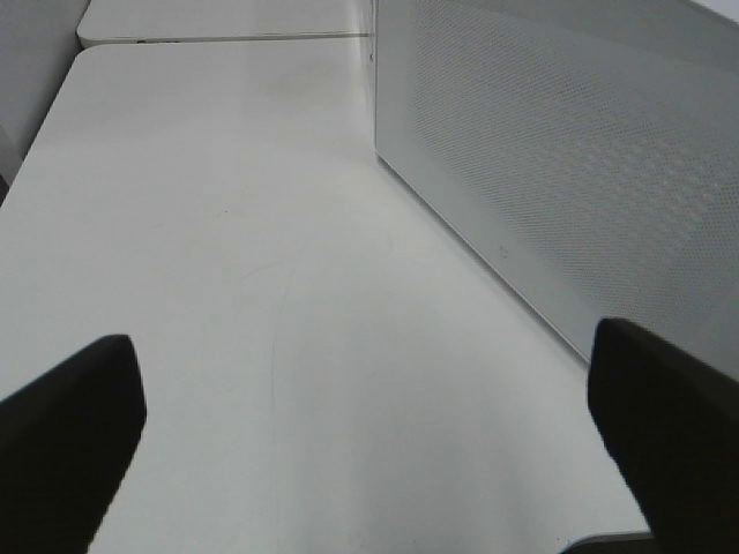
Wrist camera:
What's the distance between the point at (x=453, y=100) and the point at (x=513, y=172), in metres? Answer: 0.068 m
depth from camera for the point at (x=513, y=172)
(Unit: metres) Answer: 0.380 m
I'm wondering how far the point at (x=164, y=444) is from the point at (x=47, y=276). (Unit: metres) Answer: 0.186 m
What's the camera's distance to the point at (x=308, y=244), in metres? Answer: 0.479 m
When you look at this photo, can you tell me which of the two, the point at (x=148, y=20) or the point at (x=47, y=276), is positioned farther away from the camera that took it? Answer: the point at (x=148, y=20)
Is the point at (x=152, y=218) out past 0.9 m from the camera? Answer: no
